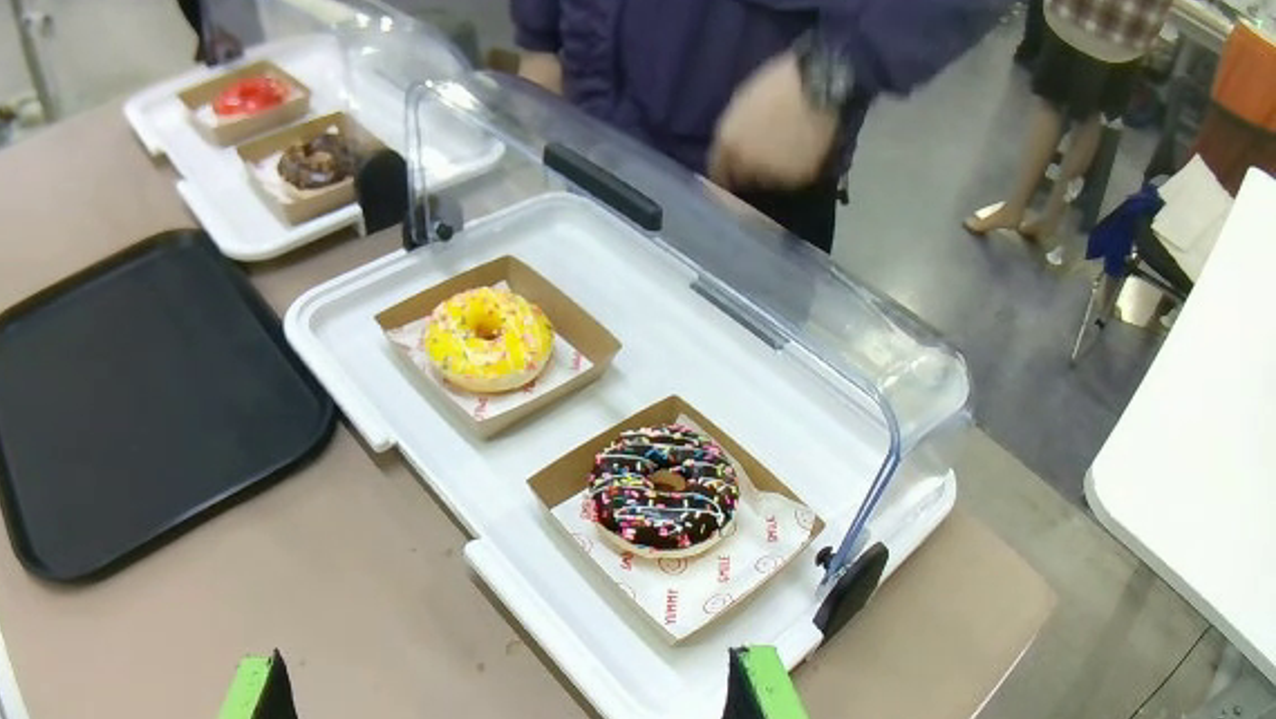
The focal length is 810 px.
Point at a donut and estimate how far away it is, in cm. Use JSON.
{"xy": [486, 339], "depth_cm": 60.5}
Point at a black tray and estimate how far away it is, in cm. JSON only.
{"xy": [144, 390], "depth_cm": 58.5}
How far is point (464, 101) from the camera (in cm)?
54.1
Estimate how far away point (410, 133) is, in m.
0.591
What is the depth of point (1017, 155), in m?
2.728
